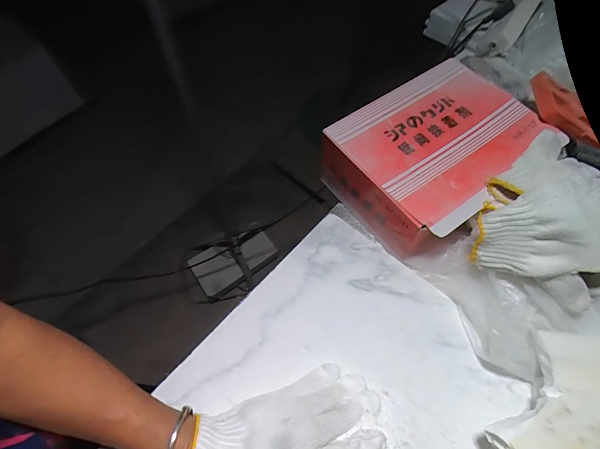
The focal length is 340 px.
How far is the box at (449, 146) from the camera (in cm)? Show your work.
Edge pixels: (355, 214), (489, 81)
Real size ≈ 26.9 cm
Apparent size = √((489 − 355)² + (214 − 81)²) = 189 px
Distance from the camera = focal length × real size ÷ apparent size = 340 × 26.9 ÷ 189 = 48.4 cm
